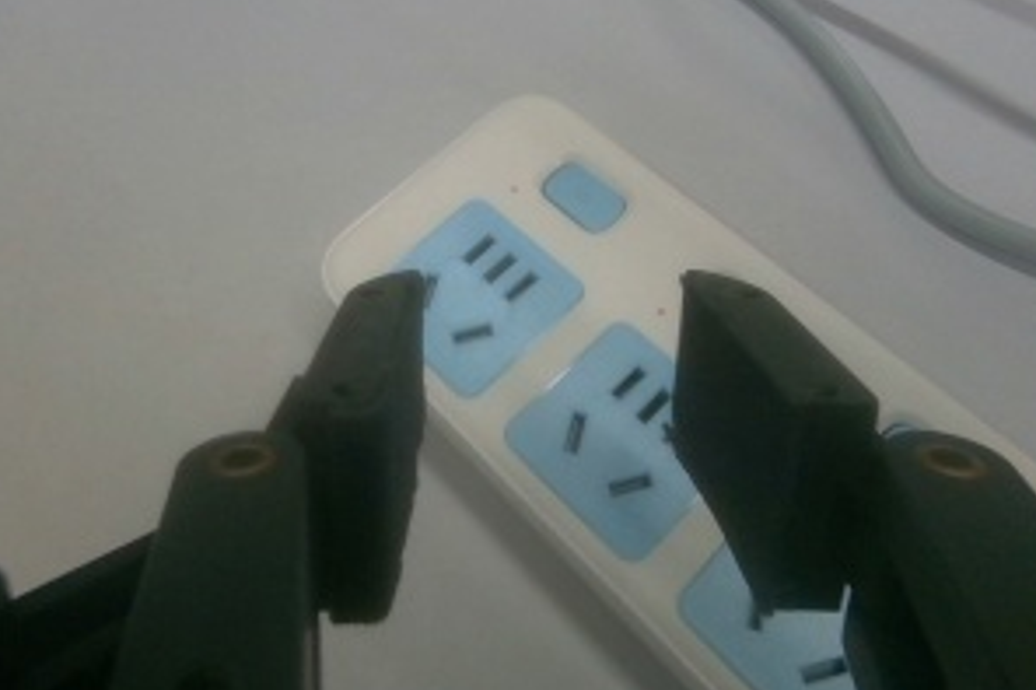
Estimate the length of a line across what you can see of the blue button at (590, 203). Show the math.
Physical span ≈ 1.8 cm
Endpoints: (557, 170), (611, 225)
Span in the image = √((611 - 557)² + (225 - 170)²) = 77 px
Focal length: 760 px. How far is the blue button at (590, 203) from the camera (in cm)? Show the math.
Distance = focal length × physical span / span in the image = 760 × 1.8 / 77 = 17.8 cm
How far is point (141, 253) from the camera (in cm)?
20.2
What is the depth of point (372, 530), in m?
0.07
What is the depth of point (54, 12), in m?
0.24
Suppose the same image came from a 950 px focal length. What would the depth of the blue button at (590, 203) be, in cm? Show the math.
Distance = focal length × physical span / span in the image = 950 × 1.8 / 77 = 22.2 cm
